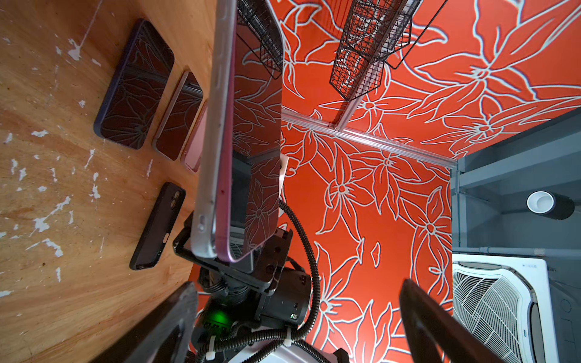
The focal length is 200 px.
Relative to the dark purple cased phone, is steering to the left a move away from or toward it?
Toward
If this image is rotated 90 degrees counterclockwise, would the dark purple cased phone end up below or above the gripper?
Below
